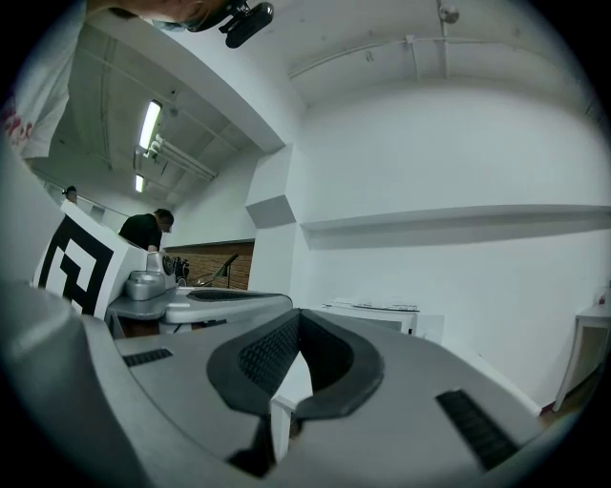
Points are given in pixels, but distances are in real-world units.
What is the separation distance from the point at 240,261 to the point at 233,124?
207.4cm

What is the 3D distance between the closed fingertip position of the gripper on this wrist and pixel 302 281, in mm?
877

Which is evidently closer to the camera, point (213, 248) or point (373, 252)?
point (373, 252)

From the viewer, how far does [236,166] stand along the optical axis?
2.03 m

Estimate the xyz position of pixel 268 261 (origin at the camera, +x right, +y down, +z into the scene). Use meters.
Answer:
(-0.261, 0.144, 1.008)

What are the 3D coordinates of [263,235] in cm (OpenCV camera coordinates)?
(-32.5, -4.5, 110.9)

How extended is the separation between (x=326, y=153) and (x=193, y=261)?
8.949 ft

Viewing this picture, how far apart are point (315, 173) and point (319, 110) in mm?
1027

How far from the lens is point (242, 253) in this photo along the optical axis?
4.910ft

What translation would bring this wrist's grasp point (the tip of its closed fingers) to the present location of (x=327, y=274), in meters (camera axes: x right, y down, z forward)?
(0.161, 0.168, 0.854)

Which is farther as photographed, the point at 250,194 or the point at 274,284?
the point at 250,194

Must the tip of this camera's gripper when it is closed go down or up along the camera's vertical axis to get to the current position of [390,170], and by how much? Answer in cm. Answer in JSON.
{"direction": "up", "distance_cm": 49.0}

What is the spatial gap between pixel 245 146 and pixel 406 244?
2.71m

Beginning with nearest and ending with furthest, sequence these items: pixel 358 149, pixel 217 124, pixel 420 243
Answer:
pixel 420 243, pixel 358 149, pixel 217 124

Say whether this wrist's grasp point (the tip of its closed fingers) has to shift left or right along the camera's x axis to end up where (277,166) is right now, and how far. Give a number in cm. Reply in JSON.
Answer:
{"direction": "left", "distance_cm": 20.9}

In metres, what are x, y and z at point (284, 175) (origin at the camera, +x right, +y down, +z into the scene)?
(-0.147, -0.458, 0.944)

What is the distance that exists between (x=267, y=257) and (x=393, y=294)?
2.803 feet

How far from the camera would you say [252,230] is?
131.7 centimetres

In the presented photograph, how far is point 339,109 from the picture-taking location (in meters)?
1.15

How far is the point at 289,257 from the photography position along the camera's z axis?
923mm

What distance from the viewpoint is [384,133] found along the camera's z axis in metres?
0.83

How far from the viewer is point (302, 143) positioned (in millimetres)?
1242

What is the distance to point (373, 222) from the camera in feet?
2.76

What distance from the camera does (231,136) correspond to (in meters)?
1.94

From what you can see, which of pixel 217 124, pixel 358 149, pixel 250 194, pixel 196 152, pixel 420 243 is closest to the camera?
pixel 420 243

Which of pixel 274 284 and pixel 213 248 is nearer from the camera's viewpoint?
pixel 274 284

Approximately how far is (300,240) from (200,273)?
198.7 centimetres
